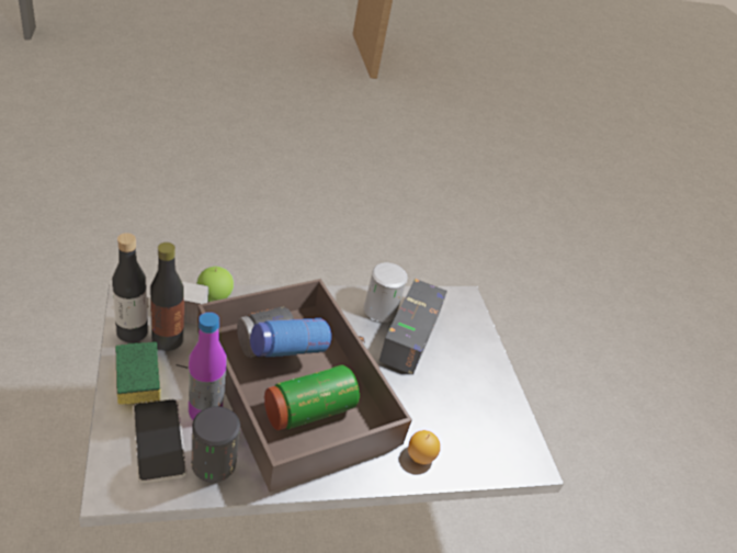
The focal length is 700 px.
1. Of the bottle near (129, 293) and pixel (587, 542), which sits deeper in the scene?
pixel (587, 542)
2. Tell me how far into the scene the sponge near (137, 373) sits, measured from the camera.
1.22 m
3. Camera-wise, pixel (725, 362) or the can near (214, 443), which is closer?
the can near (214, 443)
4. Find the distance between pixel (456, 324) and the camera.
1.52 m
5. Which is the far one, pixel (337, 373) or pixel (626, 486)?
pixel (626, 486)
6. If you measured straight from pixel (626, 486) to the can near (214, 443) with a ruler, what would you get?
1.45 m
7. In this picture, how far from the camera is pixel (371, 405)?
1.30 m
